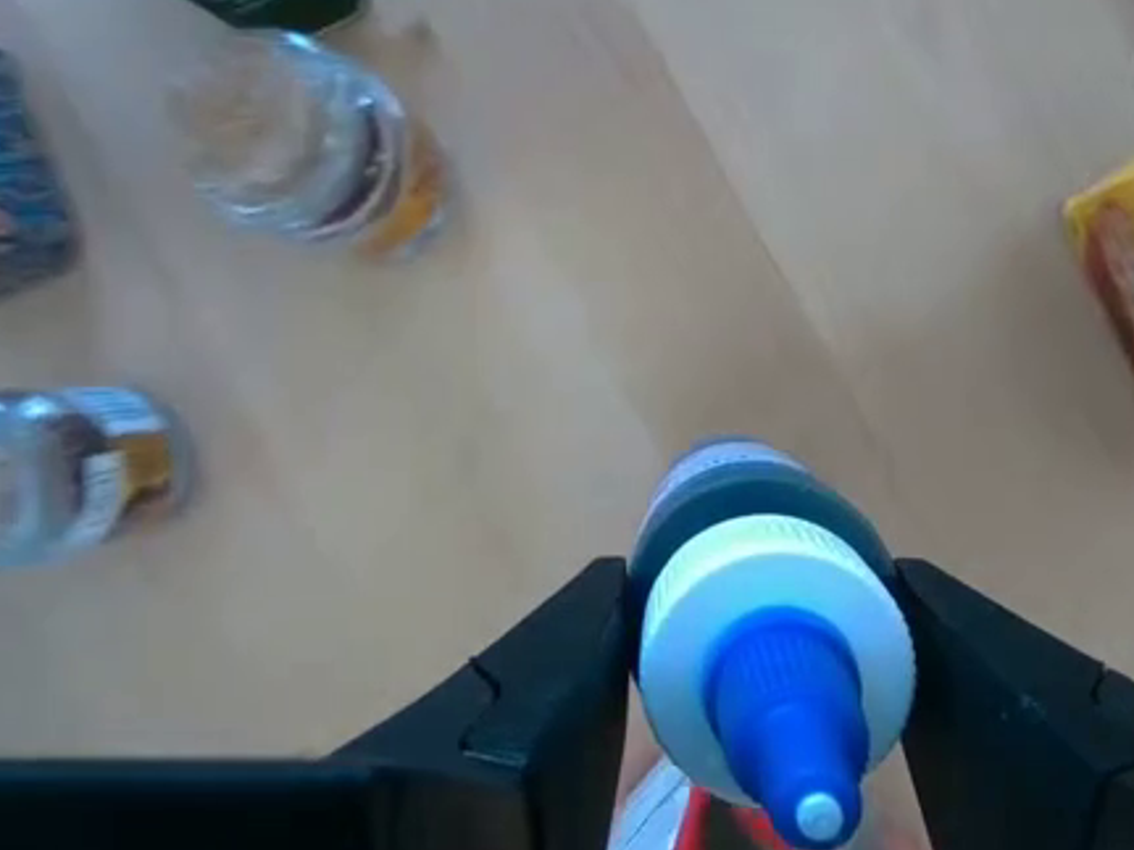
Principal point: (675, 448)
Camera-frame coordinates of the small bottle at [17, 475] (x right, y up, z forward), in mm?
=> (-143, -6, 182)
